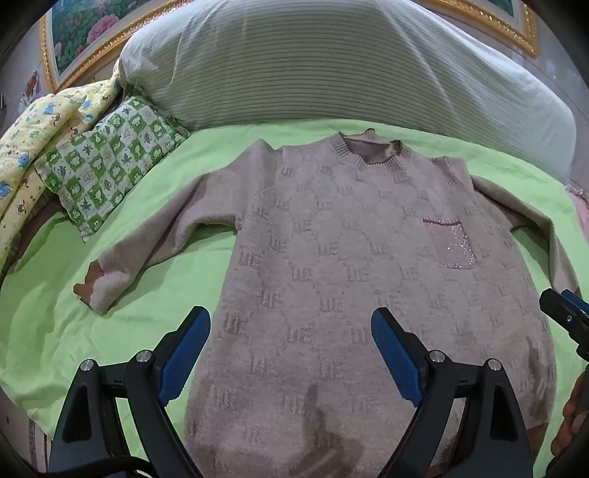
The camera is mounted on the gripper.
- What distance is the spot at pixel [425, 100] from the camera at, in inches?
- Around 13.5 in.
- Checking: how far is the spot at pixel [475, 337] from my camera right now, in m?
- Around 0.198 m.
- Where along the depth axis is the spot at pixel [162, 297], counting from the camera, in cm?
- Around 26.4 cm.
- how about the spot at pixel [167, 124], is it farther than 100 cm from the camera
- No.
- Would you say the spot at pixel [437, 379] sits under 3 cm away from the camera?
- No.
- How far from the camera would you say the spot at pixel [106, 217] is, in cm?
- Around 37.2 cm.
